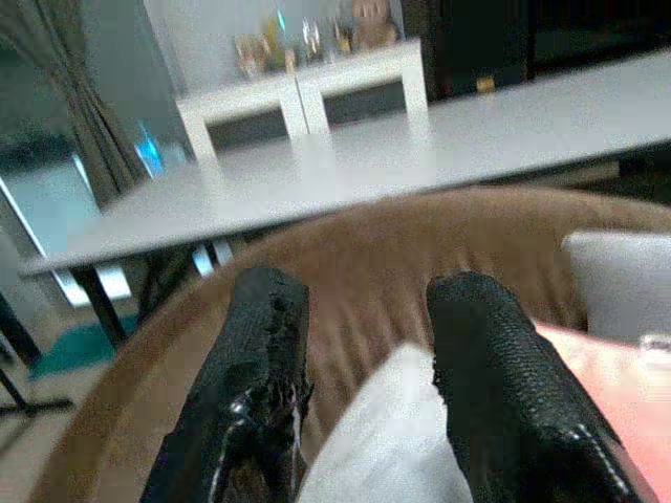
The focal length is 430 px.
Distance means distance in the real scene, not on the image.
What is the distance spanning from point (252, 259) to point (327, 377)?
176 millimetres

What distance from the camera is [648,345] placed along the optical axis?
10.76 inches

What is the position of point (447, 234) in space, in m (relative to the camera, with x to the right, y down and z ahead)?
(0.138, -0.016, 0.523)

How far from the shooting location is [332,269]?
1.710ft

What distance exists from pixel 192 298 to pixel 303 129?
792mm

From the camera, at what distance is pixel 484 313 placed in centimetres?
7.5

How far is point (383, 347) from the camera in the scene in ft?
1.651

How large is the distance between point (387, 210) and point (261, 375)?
0.506 meters

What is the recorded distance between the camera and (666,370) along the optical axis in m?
0.235

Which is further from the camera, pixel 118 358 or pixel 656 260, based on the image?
pixel 118 358

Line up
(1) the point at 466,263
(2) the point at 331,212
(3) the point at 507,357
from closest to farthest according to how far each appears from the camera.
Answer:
1. (3) the point at 507,357
2. (1) the point at 466,263
3. (2) the point at 331,212

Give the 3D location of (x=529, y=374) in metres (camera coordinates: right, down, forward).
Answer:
(0.029, 0.019, 0.062)

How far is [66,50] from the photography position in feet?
4.581

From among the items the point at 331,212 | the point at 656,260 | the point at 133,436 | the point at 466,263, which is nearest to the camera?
the point at 656,260

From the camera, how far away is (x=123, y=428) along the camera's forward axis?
0.412 metres

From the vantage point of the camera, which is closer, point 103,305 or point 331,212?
point 331,212

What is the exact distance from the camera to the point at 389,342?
50.4cm

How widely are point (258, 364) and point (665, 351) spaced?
293 millimetres

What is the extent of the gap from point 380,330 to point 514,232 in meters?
0.199

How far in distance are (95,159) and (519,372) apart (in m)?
1.666

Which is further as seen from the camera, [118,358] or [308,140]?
[308,140]

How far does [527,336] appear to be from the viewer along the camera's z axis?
0.225ft

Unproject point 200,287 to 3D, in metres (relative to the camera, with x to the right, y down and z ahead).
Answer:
(-0.169, 0.051, 0.530)
